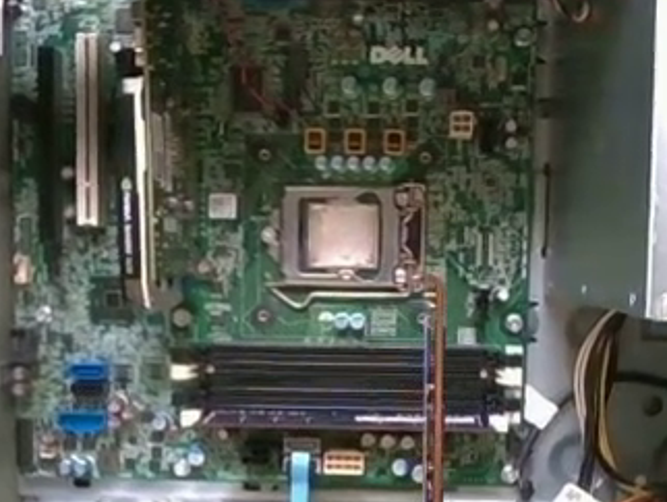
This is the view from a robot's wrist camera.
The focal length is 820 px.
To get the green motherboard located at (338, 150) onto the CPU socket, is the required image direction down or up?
Down

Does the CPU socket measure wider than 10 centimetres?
No

